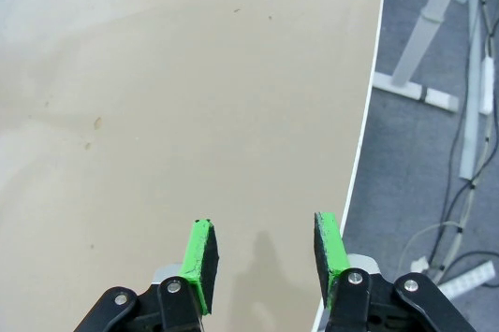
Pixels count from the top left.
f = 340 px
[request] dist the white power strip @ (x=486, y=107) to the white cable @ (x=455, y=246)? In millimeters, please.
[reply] 552 mm.
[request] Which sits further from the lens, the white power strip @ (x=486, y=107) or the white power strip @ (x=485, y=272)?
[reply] The white power strip @ (x=486, y=107).
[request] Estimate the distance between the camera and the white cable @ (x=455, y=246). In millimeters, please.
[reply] 1001 mm.
